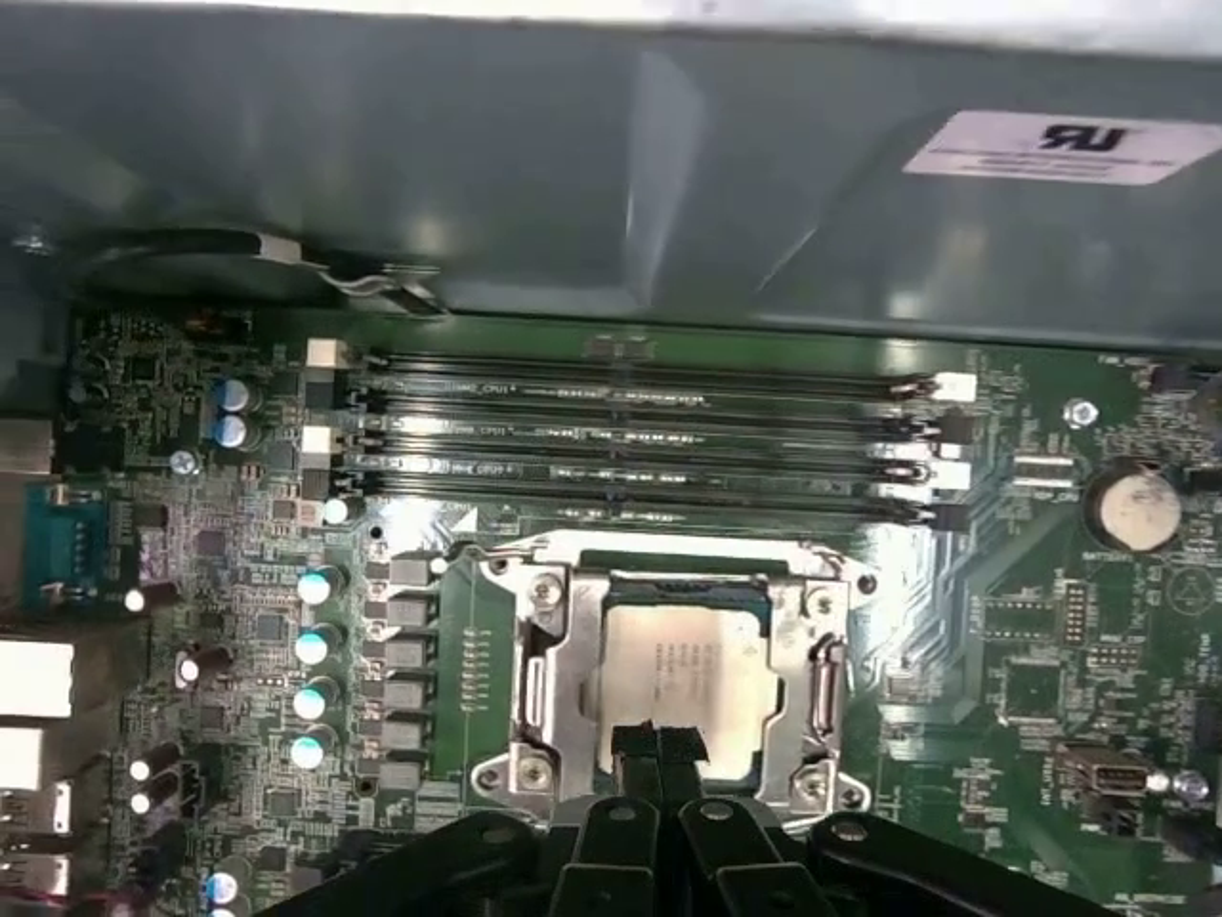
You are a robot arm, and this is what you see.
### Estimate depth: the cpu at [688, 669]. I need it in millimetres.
189 millimetres.

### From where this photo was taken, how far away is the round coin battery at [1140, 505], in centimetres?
19 centimetres.

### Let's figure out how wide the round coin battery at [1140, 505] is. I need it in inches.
1 inch.

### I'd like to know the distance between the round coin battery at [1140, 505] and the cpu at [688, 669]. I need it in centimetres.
12 centimetres.

